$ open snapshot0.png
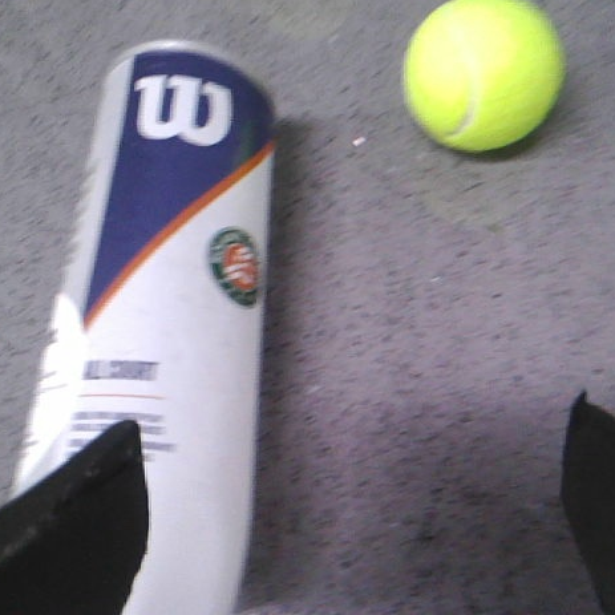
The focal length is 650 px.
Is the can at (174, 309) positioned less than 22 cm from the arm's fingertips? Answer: Yes
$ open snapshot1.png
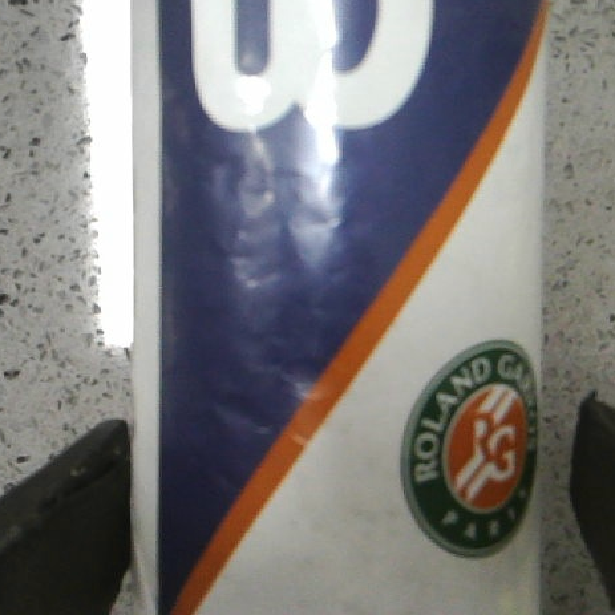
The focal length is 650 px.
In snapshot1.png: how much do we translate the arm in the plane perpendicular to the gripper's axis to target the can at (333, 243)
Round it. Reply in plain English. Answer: 0 cm left and 5 cm up to line up with the can at (333, 243).
